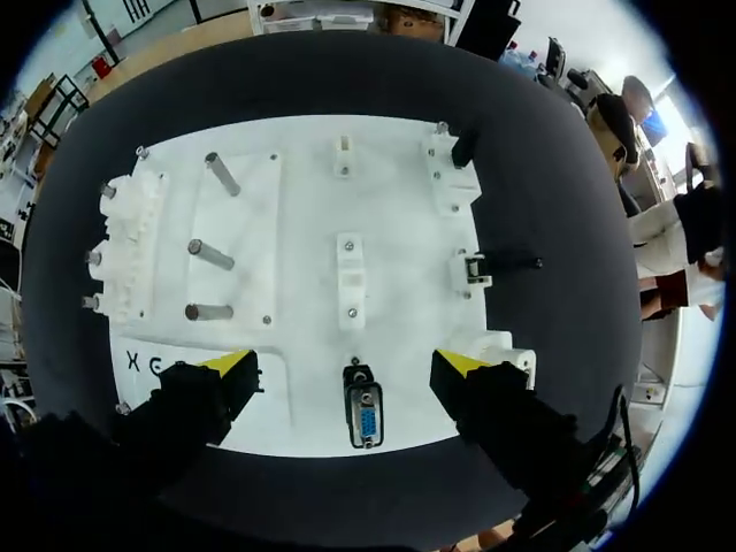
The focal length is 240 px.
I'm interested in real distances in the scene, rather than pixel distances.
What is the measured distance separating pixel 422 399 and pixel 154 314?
0.195 m

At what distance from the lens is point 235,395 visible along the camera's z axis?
7.6 centimetres

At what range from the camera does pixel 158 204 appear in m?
0.138

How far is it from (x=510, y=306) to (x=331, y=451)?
169 mm

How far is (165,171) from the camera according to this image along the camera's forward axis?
0.486 feet

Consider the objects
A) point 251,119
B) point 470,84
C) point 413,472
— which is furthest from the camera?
point 470,84

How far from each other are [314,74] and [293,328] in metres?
0.242

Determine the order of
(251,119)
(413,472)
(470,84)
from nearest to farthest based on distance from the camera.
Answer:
(413,472) → (251,119) → (470,84)

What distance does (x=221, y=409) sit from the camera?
6.4 cm

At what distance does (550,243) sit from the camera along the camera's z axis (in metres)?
0.180

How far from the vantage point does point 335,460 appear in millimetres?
129

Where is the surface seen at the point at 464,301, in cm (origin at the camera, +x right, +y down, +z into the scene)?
(7.4, 2.2, 15.3)

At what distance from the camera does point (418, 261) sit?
0.506ft

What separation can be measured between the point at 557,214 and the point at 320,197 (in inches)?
9.54

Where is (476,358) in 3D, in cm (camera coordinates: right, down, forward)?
(6.9, 5.1, 11.9)

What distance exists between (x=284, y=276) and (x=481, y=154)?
201mm

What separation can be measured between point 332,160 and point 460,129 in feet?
0.443

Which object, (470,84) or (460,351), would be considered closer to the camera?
(460,351)

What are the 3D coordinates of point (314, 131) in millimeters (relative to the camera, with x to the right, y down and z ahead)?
(-31, -107, 166)

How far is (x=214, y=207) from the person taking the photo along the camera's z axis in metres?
0.142

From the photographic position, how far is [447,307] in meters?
0.151

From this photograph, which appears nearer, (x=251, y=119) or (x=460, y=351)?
(x=460, y=351)

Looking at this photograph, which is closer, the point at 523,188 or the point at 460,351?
the point at 460,351
